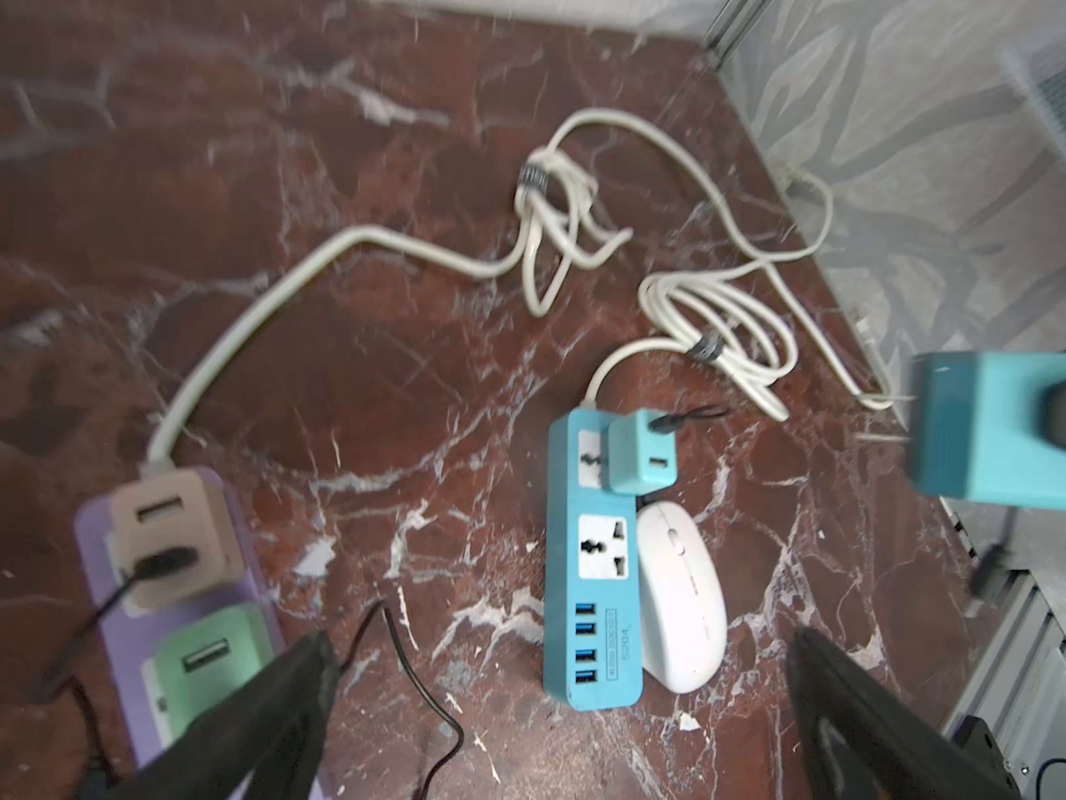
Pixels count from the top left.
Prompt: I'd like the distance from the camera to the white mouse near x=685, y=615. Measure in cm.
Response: About 27.6cm

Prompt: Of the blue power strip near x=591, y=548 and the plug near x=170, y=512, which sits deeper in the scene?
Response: The blue power strip

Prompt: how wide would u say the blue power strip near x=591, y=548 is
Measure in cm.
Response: About 5.5cm

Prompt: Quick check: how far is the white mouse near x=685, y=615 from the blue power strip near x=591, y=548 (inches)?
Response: About 2.8in

